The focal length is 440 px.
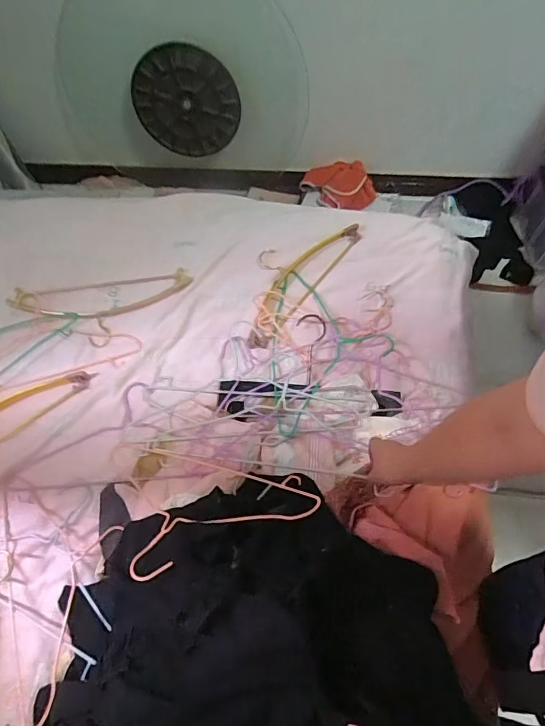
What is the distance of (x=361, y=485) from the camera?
2.374 feet

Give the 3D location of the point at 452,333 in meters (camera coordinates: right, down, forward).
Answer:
(0.366, -0.059, 0.894)

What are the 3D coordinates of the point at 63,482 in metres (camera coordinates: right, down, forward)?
(-0.371, 0.213, 0.781)

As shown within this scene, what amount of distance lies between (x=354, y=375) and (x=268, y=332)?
18.9 centimetres

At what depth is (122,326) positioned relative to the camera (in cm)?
90.8

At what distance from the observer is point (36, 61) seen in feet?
3.80

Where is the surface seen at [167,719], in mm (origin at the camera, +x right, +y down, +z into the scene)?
(-128, 434, 535)

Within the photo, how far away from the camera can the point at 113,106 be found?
125.1 centimetres

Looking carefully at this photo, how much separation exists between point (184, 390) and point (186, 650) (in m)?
0.43

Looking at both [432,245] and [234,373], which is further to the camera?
[432,245]

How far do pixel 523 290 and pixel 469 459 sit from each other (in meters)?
1.13

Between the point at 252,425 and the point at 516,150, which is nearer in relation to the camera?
the point at 252,425

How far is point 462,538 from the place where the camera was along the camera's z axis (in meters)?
0.67

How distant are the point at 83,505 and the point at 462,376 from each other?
0.74 meters

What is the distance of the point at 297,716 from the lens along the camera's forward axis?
1.681ft

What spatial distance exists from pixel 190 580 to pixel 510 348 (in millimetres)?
1131

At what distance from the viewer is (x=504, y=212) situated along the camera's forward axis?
4.735 ft

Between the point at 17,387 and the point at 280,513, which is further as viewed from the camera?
the point at 17,387

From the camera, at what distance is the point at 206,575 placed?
0.60 m

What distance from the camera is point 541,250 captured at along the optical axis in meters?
1.33

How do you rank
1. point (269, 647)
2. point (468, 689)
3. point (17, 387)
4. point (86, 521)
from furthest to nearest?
point (17, 387), point (86, 521), point (468, 689), point (269, 647)

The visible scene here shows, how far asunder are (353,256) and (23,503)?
791 millimetres

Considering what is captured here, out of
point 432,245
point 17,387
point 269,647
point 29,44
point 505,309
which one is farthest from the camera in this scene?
point 505,309
